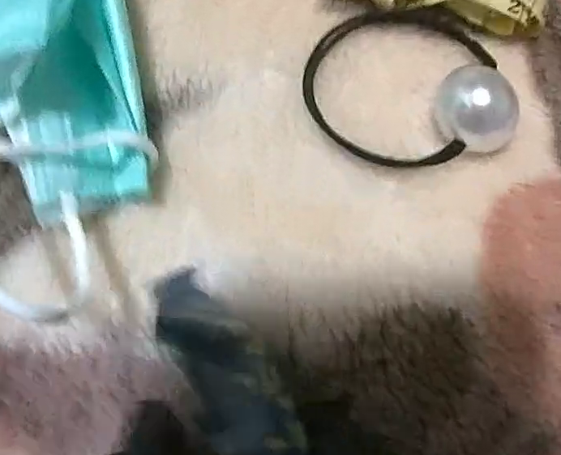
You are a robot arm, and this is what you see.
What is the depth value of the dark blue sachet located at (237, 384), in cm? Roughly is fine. Its depth is about 10 cm.
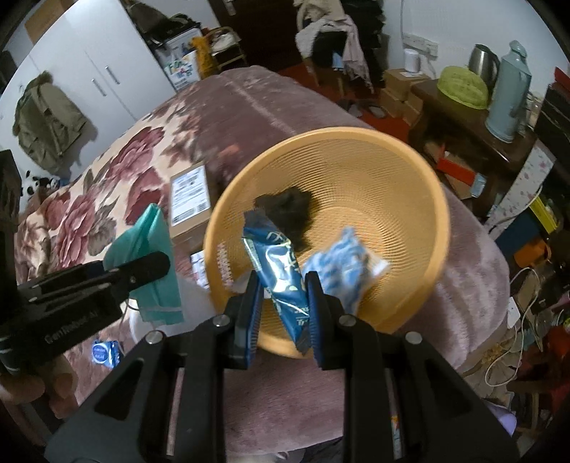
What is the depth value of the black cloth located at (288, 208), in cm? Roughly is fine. Its depth is about 30 cm.
